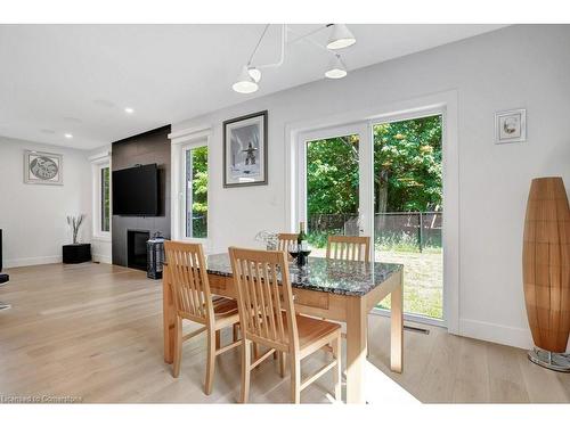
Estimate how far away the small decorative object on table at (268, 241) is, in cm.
220.3
